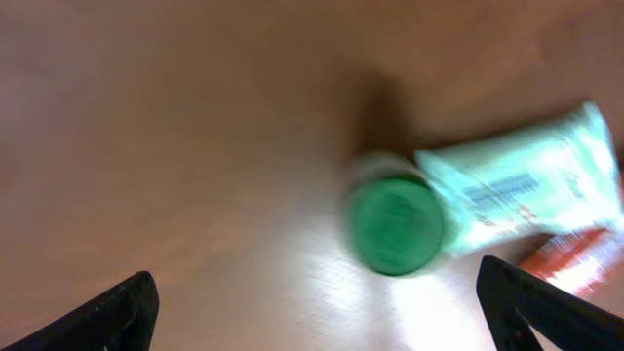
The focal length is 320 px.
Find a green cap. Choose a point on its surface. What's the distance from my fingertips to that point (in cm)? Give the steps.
Where the fingertips would meet: at (308, 290), depth ≈ 9.5 cm
Green cap: at (397, 220), depth ≈ 19.1 cm
Ahead = object depth - fingertip depth = 19.1 - 9.5 = 9.6 cm
Right of the fingertips ≈ 5.3 cm
Down from the fingertips ≈ -0.7 cm
Distance = √(ahead² + right² + down²) = √(9.6² + 5.3² + (-0.7)²) = 11.0 cm
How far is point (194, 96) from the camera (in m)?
0.264
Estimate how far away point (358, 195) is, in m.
0.192
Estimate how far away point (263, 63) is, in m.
0.250
